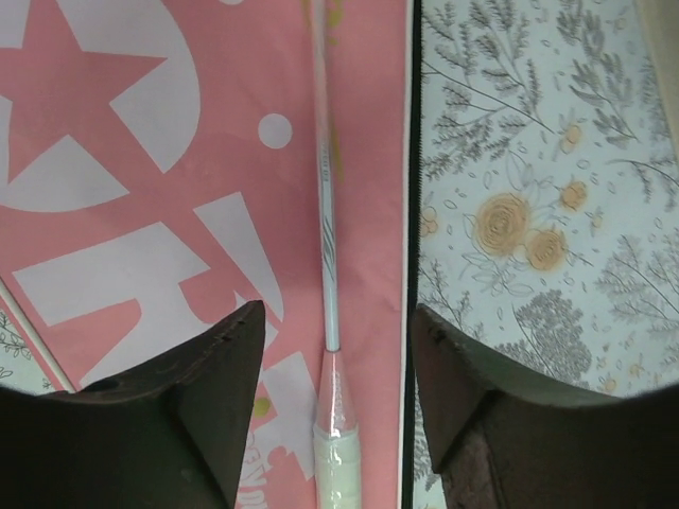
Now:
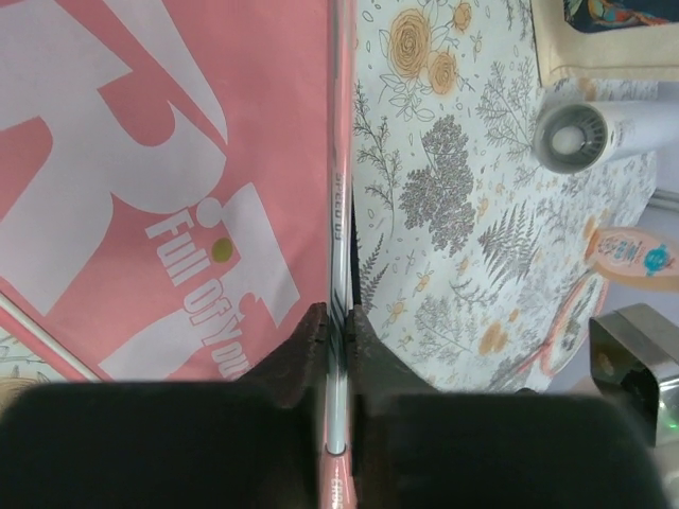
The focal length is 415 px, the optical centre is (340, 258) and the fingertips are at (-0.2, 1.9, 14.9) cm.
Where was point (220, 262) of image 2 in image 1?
[256, 416]
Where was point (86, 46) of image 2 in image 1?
[179, 253]
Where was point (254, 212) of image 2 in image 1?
[298, 376]
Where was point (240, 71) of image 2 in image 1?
[303, 264]
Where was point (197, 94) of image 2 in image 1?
[261, 285]
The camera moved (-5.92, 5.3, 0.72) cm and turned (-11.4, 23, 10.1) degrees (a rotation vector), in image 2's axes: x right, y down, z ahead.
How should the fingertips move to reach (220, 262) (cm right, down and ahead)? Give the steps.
Same point in image 1: (256, 416)
Lens distortion: small
Corrected for the turn = (256, 416) rotated by (11.4, -23, -10.1) degrees = (96, 373)
Disparity in x = 96 − 220 = -124 px
Pixels from centre = 96 − 340 = -244 px
Depth = (focal length × move right − pixels from centre × move ahead) ÷ disparity = (415 × (-5.92) − (-244) × 0.72) ÷ (-124) = (-2456.8 − (-175.68)) ÷ (-124) = -2281.12 ÷ (-124) = 18.4 cm
Right of the camera = (x − centre x) × depth ÷ focal length = (220 − 340) × 18.4 ÷ 415 = -5.3 cm
Down from the camera = (y − centre y) × depth ÷ focal length = (262 − 258) × 18.4 ÷ 415 = 0.2 cm
From the fingertips = (right, down, depth) − fingertips = (-5.3, 0.2, 18.4) − (-0.2, 1.9, 14.9) = (-5.1, -1.7, 3.5) cm
Between the fingers? no
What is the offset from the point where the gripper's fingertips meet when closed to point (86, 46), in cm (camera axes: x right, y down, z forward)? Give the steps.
Same point in image 1: (179, 253)
Lens distortion: small
Corrected for the turn = (179, 253) rotated by (11.4, -23, -10.1) degrees = (-75, 210)
Disparity in y = 210 − 46 = 164 px
Pixels from centre = 210 − 258 = -48 px
Depth = (focal length × move down − pixels from centre × move ahead) ÷ disparity = (415 × 5.3 − (-48) × 0.72) ÷ 164 = (2199.5 − (-34.56)) ÷ 164 = 2234.06 ÷ 164 = 13.6 cm
Right of the camera ≈ -8.5 cm
Down from the camera ≈ -7.1 cm
From the fingertips = (right, down, depth) − fingertips = (-8.5, -7.1, 13.6) − (-0.2, 1.9, 14.9) = (-8.3, -9.0, -1.3) cm
Between the fingers? no
